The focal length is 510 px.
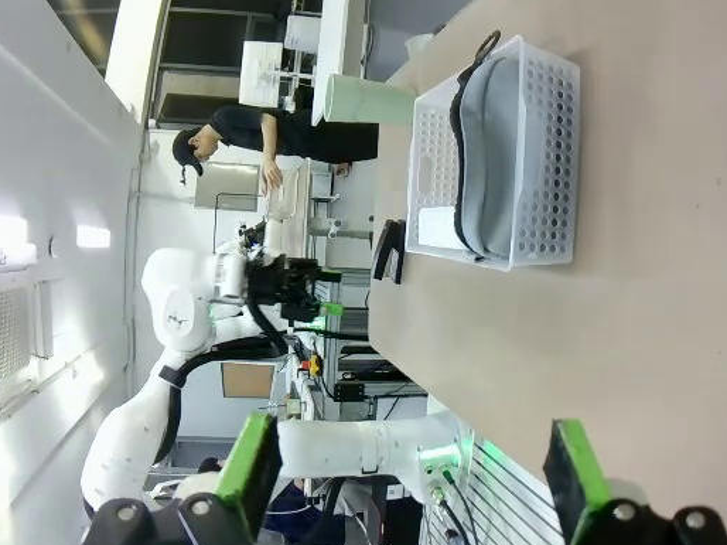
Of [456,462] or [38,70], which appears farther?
[38,70]

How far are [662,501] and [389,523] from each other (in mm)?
1952

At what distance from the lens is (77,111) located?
3.234 m

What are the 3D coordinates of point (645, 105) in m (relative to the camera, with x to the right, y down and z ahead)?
(0.224, -0.134, 0.349)

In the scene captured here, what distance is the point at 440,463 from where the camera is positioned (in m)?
0.932

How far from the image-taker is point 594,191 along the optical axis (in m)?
0.417

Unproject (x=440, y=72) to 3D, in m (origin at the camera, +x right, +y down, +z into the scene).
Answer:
(0.123, -0.324, 0.778)

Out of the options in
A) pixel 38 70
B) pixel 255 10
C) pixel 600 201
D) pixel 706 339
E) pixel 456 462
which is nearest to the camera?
pixel 706 339

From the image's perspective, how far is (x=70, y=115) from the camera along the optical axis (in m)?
3.115

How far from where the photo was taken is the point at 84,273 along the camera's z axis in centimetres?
391.7

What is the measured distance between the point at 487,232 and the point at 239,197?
545.2cm

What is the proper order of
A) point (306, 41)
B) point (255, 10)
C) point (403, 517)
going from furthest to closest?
point (255, 10)
point (306, 41)
point (403, 517)

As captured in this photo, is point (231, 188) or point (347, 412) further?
point (231, 188)

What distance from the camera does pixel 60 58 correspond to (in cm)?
272.7

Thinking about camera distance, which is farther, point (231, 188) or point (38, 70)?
point (231, 188)

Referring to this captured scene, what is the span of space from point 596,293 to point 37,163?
3353mm

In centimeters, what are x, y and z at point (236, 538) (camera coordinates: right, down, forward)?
(-2.5, 5.1, 8.7)

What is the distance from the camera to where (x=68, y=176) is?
3326 mm

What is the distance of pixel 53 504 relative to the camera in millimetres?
2836

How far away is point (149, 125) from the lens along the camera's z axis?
5232mm

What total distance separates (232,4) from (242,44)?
1.734ft

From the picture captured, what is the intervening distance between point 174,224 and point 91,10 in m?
2.762

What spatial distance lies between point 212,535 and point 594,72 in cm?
46.6
